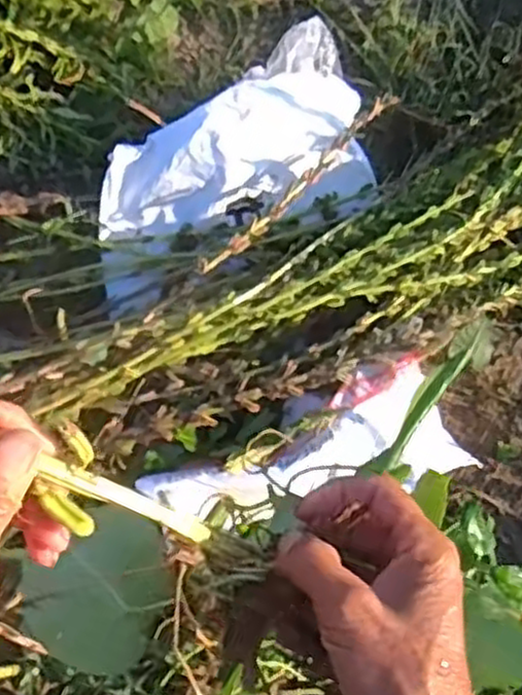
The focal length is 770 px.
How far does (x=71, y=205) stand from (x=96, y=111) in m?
0.186

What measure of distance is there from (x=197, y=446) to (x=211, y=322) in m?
0.193

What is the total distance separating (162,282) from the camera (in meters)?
1.313

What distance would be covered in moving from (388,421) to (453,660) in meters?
0.860

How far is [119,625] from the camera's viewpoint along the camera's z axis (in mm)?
364

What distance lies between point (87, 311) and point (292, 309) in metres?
0.370

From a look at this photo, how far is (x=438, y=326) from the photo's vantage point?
1.176m

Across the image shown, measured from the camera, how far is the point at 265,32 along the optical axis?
1.488 m

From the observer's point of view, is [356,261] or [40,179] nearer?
[356,261]

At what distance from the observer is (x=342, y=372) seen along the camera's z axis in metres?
1.144

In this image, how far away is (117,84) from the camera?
143.5cm

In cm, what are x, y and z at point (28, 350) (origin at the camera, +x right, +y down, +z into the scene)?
(-35.7, 0.5, 120.7)

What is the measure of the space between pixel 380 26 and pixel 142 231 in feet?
1.888

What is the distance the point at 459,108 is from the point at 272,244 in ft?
1.361

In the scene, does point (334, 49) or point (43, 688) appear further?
point (334, 49)

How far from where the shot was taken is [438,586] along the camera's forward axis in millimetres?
310

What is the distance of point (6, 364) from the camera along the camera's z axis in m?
1.207

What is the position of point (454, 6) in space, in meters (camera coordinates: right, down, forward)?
(0.339, -0.594, 1.384)

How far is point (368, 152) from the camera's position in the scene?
134.6 centimetres

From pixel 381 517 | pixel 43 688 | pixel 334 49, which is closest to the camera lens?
pixel 381 517

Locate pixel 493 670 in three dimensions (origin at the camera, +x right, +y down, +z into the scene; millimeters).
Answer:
(338, 470, 1075)

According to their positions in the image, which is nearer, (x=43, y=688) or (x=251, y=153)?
(x=43, y=688)

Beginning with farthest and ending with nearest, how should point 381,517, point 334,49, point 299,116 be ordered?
point 334,49
point 299,116
point 381,517
